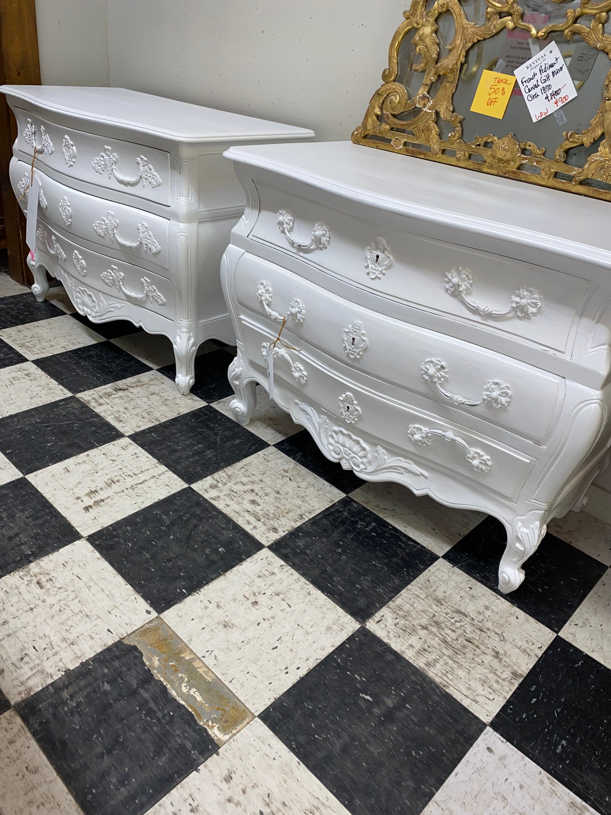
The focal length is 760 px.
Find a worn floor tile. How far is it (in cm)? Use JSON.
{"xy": [259, 627], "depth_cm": 160.1}
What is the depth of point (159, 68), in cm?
273.2
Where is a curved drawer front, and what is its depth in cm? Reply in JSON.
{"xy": [426, 270], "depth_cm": 154.4}
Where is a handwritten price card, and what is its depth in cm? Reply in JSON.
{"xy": [545, 82], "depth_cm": 171.6}
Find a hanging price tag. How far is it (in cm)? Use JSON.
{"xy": [33, 215], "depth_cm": 244.9}
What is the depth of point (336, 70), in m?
2.156
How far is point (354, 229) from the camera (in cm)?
163.1
